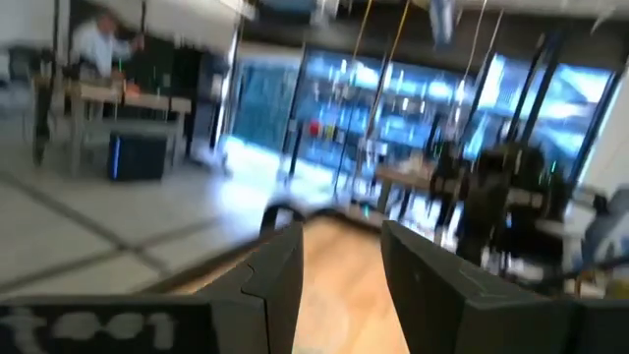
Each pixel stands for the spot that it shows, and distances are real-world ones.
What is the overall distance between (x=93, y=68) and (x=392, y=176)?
3.25m

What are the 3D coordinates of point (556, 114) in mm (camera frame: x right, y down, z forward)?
(2983, -825, 3918)

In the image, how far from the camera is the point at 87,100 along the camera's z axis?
3.14 meters

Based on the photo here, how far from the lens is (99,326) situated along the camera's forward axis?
0.113 feet

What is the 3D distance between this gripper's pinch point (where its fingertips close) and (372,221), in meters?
0.77

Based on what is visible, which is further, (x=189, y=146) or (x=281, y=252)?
(x=189, y=146)

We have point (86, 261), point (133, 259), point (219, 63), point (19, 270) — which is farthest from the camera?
point (219, 63)

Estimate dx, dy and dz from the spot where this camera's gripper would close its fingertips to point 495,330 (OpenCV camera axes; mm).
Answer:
(18, 5, -59)

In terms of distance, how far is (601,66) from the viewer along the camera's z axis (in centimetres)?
372.2

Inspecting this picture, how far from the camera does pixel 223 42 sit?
4.72m

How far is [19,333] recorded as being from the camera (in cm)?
3.4

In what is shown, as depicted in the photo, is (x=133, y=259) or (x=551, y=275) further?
(x=133, y=259)

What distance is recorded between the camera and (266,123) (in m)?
5.09

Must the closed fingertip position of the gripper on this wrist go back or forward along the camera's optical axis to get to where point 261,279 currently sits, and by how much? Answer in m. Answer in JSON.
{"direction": "back", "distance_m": 0.044}

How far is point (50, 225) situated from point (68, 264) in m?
0.57

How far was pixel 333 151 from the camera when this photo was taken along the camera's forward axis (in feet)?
15.70

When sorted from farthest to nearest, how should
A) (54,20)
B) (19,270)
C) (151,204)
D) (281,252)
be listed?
(54,20), (151,204), (19,270), (281,252)

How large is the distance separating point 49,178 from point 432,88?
4483 mm

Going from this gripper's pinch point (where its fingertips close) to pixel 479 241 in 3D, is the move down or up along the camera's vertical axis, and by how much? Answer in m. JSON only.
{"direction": "down", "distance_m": 0.114}

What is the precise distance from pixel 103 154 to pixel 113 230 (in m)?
1.79

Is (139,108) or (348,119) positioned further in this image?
(348,119)

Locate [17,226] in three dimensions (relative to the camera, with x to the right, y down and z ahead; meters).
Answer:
(-1.972, 0.301, 2.074)

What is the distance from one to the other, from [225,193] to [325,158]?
5.500 ft

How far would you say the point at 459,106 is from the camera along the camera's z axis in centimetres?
420.3

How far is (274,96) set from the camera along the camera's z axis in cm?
502.3

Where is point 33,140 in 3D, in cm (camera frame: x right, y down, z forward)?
(-294.0, -42.4, 327.2)

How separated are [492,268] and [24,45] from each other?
4.57 m
